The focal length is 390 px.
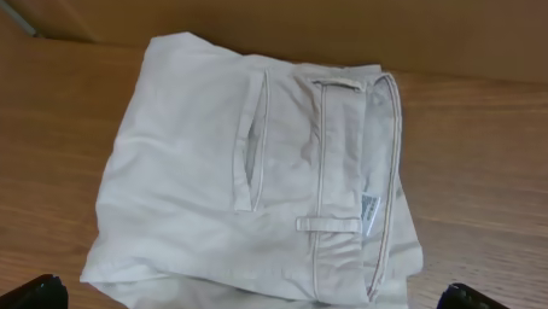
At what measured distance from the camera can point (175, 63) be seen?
0.38 m

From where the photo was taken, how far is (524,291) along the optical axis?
334 mm

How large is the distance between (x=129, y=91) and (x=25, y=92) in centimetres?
14.0

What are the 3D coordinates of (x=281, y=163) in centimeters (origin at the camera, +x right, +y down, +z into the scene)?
(0.7, 0.8, 36.7)

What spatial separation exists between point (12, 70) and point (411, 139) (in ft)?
1.64

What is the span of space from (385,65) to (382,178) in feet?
0.46

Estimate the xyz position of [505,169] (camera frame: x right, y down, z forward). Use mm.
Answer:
(219, 14, 382)

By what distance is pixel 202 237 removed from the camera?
1.072ft

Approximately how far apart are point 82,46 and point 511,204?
522 mm

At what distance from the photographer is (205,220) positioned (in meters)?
0.34

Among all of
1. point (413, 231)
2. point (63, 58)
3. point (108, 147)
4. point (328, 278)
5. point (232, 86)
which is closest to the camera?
point (328, 278)

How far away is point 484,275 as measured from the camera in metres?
0.34

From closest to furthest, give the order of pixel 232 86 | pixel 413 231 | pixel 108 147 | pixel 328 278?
pixel 328 278 → pixel 413 231 → pixel 232 86 → pixel 108 147

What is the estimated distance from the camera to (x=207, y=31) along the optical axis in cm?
43.4

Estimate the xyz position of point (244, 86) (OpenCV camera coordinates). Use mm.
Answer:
(-29, -65, 376)

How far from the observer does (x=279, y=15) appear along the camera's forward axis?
1.267 ft

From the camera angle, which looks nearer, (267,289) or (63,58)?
(267,289)

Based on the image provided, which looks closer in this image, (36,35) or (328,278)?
(328,278)

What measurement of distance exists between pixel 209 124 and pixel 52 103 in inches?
8.90

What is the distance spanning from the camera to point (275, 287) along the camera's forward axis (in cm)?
31.1

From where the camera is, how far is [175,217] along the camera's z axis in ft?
1.09

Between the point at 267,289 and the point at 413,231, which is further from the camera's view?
the point at 413,231

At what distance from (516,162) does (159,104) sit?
0.35m
